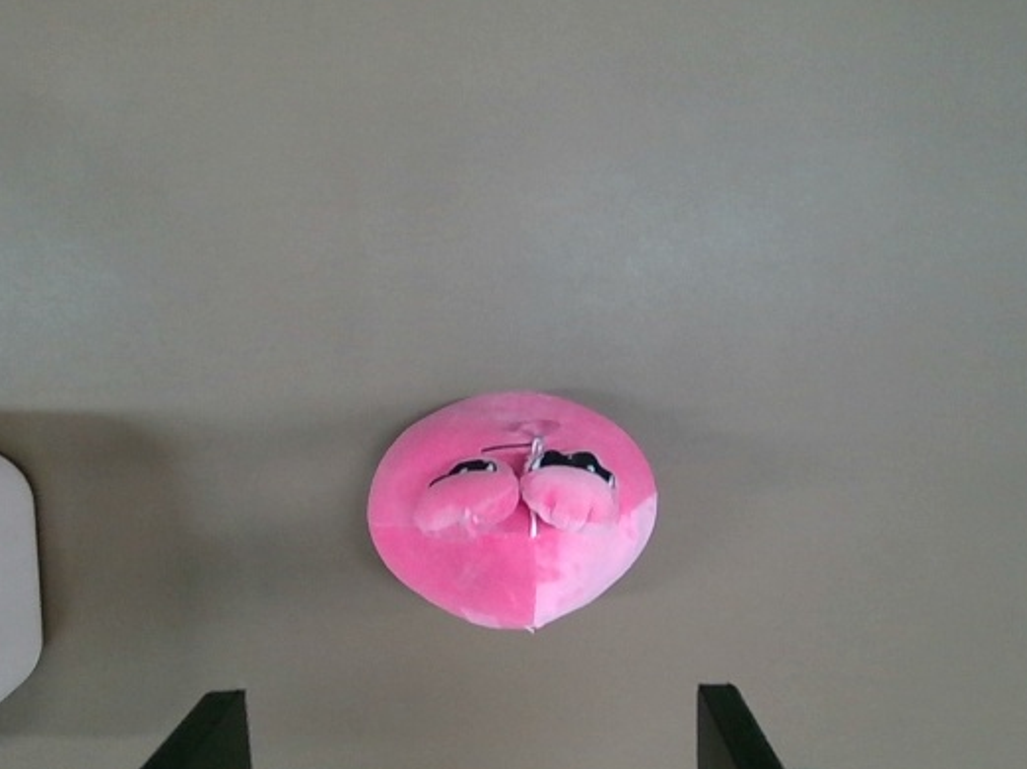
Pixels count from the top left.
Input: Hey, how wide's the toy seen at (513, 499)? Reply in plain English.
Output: I'd put it at 173 millimeters.
